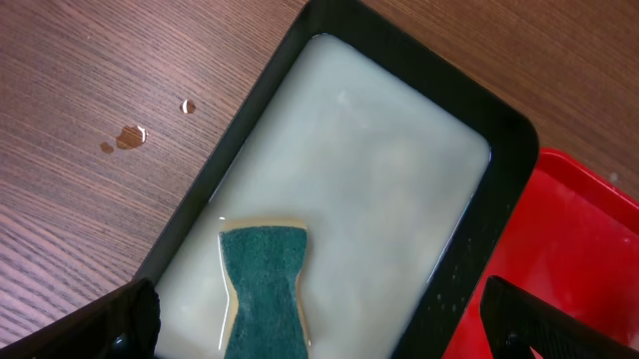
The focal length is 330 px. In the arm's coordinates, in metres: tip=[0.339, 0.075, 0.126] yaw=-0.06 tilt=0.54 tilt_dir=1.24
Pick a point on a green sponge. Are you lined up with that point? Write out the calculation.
Green sponge: pixel (263, 244)
Going straight down, the gripper lands at: (290, 246)
Error right in the image: about -0.017 m
Error up in the image: about 0.001 m
Image right, in the arm's axes = (cos(yaw), sin(yaw)) = (cos(-0.06), sin(-0.06)) = (0.998, -0.060)
Image up, in the arm's axes = (-sin(yaw), cos(yaw)) = (0.060, 0.998)
Move = error right * image right + error up * image up = -0.017 * (0.998, -0.060) + 0.001 * (0.060, 0.998) = (-0.017, 0.002) m
New position = tip + move = (0.339, 0.075) + (-0.017, 0.002) = (0.322, 0.077) m
Length of the move = sqrt((-0.017)^2 + 0.002^2) = 0.017 m
Lined up (within 0.02 m)? 0.017 < 0.02, so yes
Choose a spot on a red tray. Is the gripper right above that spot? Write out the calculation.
Red tray: pixel (566, 250)
Going straight down, the gripper lands at: (290, 246)
Error right in the image: about 0.231 m
Error up in the image: about -0.013 m
Image right, in the arm's axes = (cos(yaw), sin(yaw)) = (cos(-0.06), sin(-0.06)) = (0.998, -0.060)
Image up, in the arm's axes = (-sin(yaw), cos(yaw)) = (0.060, 0.998)
Move = error right * image right + error up * image up = 0.231 * (0.998, -0.060) + (-0.013) * (0.060, 0.998) = (0.230, -0.027) m
New position = tip + move = (0.339, 0.075) + (0.230, -0.027) = (0.569, 0.048) m
Length of the move = sqrt(0.230^2 + (-0.027)^2) = 0.232 m
Lined up (within 0.02 m)? 0.232 >= 0.02, so no
